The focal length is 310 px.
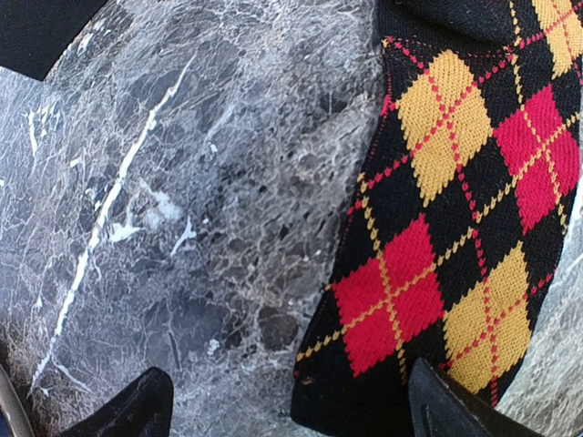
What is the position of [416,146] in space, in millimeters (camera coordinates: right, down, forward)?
(42, -24, 92)

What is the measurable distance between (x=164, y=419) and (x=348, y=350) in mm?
64

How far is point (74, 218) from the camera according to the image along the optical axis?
5.59 inches

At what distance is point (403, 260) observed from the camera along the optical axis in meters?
0.09

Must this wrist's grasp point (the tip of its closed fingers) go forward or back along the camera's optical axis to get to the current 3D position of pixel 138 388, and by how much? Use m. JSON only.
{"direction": "back", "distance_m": 0.020}

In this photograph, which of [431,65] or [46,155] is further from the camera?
[46,155]

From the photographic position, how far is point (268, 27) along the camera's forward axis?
115 millimetres

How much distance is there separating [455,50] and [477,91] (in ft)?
0.06

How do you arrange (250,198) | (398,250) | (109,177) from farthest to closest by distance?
(109,177) > (250,198) > (398,250)

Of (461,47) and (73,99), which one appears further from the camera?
(73,99)

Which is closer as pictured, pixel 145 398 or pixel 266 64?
pixel 145 398

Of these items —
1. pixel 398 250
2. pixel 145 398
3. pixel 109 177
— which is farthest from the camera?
pixel 109 177

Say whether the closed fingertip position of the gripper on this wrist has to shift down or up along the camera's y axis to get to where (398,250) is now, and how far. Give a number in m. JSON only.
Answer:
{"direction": "up", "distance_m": 0.042}

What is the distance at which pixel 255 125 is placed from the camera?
0.12 meters

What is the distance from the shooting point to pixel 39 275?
0.15 meters

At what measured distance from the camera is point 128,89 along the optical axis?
134 mm

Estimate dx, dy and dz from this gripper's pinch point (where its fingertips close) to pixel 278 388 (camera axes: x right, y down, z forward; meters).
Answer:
(-0.004, 0.013, 0.018)

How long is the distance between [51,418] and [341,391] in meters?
0.22

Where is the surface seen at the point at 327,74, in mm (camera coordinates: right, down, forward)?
(16, -54, 107)

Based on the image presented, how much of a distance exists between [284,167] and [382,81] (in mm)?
48

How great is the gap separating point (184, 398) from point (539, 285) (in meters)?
0.15

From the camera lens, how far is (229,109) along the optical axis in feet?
0.39

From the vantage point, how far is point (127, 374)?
0.13 m

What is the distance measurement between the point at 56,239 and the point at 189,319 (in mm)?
101

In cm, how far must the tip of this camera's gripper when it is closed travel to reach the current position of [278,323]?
2.4

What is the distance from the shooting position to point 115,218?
133mm

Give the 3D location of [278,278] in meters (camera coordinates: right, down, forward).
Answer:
(-0.002, 0.021, 0.110)
